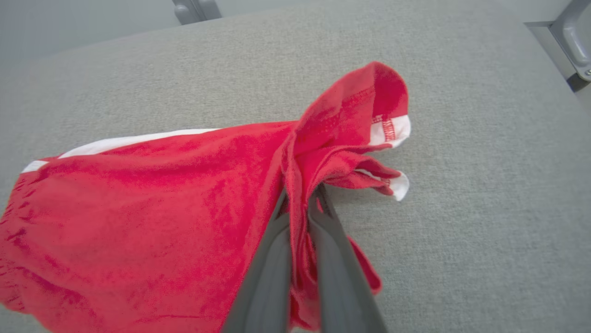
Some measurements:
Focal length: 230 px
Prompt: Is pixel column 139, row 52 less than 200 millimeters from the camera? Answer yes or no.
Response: no

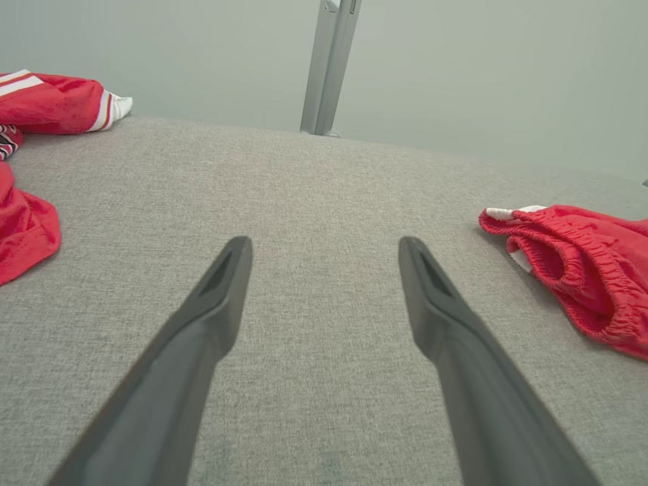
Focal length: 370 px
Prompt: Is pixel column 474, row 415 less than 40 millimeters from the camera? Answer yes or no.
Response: no

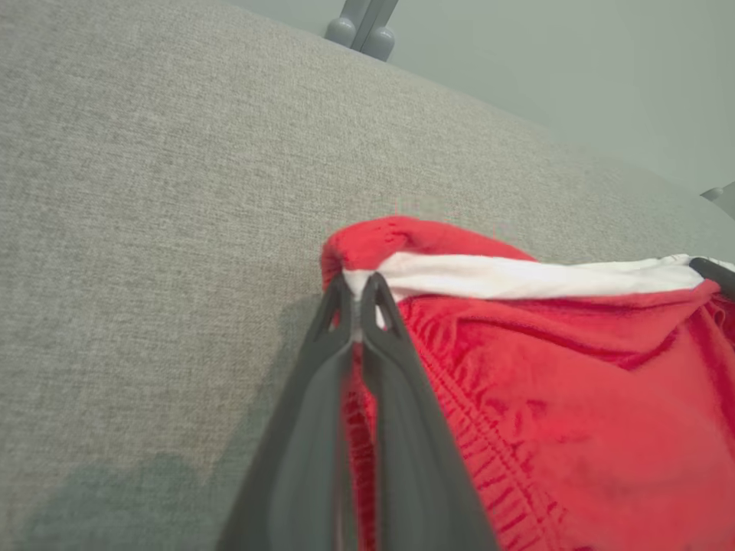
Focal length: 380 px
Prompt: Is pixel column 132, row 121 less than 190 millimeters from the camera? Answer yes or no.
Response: yes

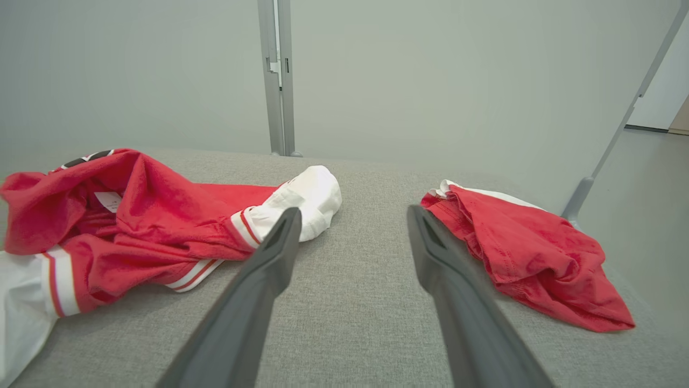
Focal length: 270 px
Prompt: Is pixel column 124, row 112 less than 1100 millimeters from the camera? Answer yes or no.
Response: yes

